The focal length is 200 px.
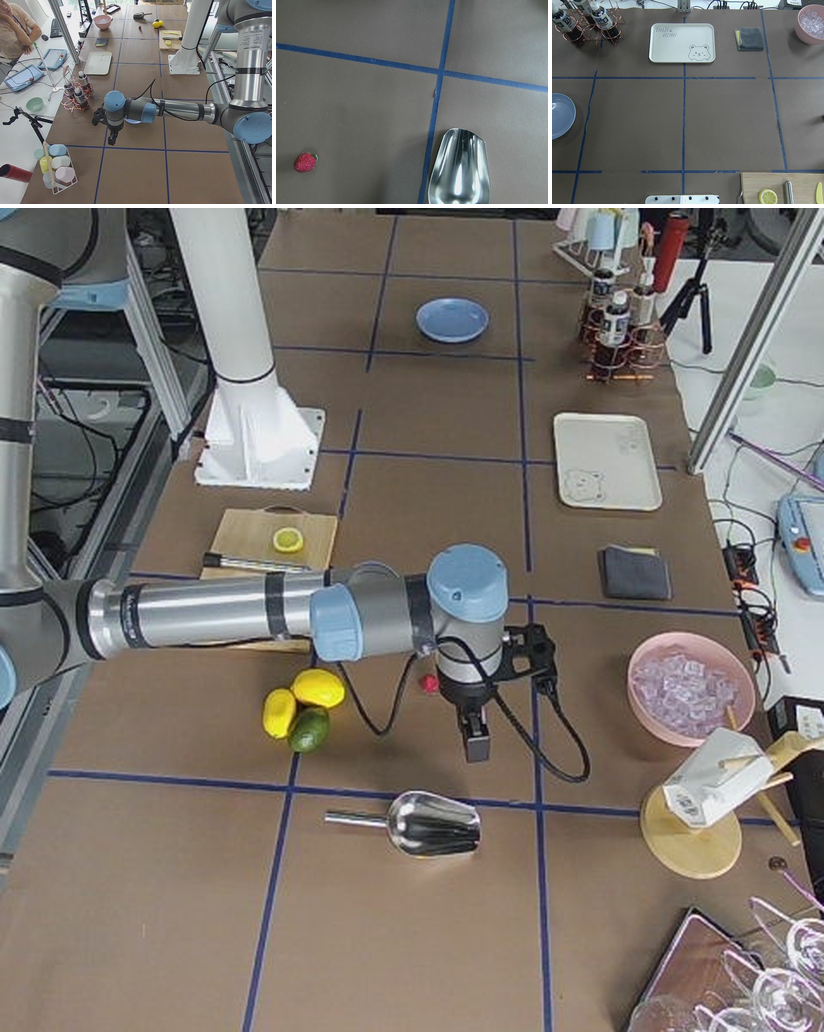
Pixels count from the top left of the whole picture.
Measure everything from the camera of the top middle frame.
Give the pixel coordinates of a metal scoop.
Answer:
[459, 170]

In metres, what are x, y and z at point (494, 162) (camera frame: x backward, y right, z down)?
(-0.358, 0.150, 0.112)

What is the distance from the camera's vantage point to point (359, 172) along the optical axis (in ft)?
1.143

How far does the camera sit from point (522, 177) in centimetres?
35.8

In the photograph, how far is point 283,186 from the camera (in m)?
0.341

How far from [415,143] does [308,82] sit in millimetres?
223

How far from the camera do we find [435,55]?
36.7cm

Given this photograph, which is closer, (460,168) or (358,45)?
(460,168)

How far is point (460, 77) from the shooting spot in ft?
1.198

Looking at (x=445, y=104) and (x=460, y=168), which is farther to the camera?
(x=445, y=104)

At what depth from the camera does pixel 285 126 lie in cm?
34.9

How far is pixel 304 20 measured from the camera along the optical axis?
36.2 centimetres

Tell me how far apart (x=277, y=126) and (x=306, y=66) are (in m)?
0.118

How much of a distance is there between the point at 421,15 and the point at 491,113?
0.224 metres

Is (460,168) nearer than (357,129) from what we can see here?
Yes

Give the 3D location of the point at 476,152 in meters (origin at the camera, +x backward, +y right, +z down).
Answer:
(-0.334, 0.109, 0.087)

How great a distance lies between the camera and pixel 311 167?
34.2 centimetres

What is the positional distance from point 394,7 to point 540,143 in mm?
372
